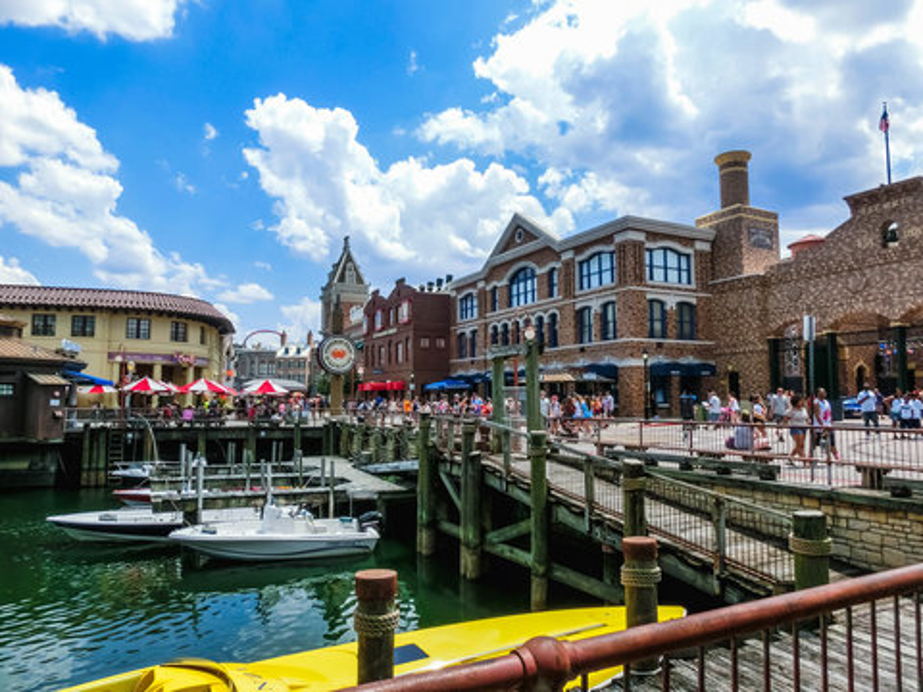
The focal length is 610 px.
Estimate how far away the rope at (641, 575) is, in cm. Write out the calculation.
Edge pixels: (620, 577), (661, 577)
Real size ≈ 36.5 cm
Apparent size = 661 - 620 = 41 px
Depth = focal length * real size / apparent size = 610 * 36.5 / 41 = 543.0 cm
